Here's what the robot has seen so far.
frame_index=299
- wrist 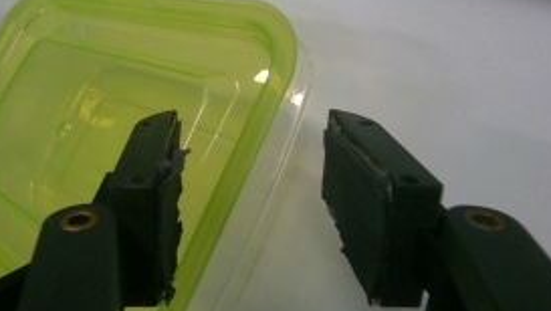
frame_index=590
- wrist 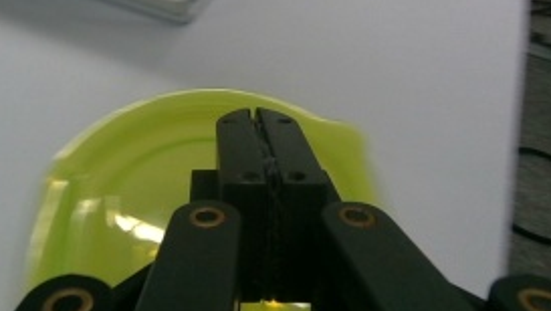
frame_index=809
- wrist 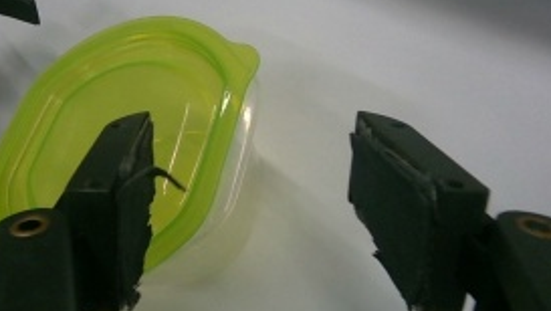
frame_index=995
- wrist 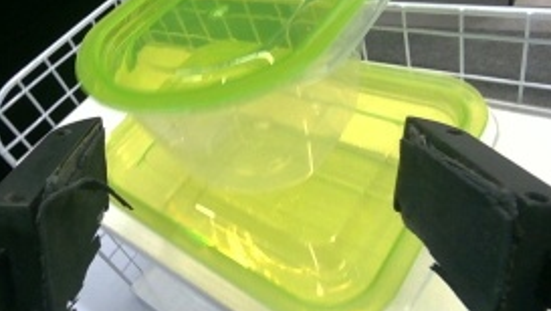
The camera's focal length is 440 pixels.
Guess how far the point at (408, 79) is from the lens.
187 millimetres or so.

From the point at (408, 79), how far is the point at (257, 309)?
It comes to 113 millimetres.

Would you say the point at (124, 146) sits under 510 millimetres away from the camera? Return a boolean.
true

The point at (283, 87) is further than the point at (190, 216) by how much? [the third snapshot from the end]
I'd say 170 millimetres.

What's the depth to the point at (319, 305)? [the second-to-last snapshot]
Close to 162 millimetres.

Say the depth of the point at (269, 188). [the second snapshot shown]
The camera is 81 millimetres from the point at (269, 188).

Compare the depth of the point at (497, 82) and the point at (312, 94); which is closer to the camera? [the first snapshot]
I'd say the point at (497, 82).

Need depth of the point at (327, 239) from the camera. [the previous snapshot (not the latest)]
It's 171 millimetres away.

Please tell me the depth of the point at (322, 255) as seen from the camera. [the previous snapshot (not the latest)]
I'd say 170 millimetres.

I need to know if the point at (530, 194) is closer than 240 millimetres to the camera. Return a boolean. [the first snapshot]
true

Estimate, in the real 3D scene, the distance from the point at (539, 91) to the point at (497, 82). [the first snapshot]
I'd say 11 millimetres.

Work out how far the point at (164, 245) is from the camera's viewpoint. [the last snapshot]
220 millimetres from the camera.

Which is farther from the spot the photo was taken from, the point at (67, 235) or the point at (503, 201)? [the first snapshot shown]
The farther one is the point at (503, 201).

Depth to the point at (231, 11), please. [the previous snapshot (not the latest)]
Its depth is about 244 millimetres.

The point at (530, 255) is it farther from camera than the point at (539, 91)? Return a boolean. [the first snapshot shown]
false

